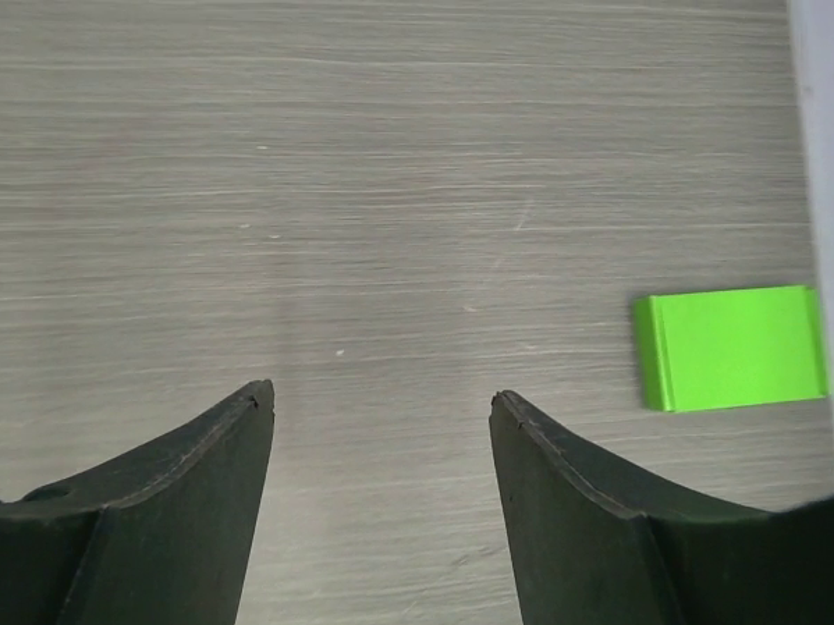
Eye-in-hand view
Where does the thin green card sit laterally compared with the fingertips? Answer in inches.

right by 9.4

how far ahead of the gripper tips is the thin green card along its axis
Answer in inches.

6.1

